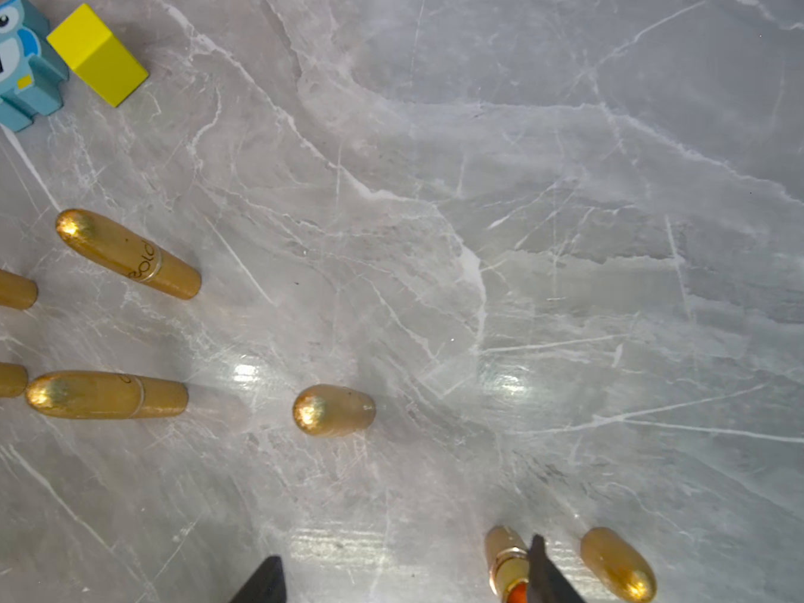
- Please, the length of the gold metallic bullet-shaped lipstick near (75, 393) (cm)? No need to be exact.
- ~7 cm
